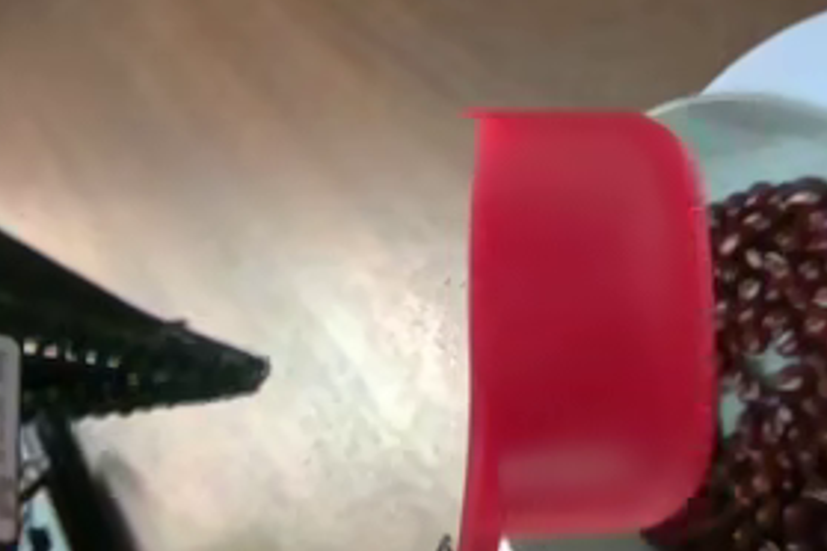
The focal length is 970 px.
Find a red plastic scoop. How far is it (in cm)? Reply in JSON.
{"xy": [585, 333], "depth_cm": 10.5}
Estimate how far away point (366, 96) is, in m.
0.414
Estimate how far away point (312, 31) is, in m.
0.449
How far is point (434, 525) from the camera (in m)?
0.362
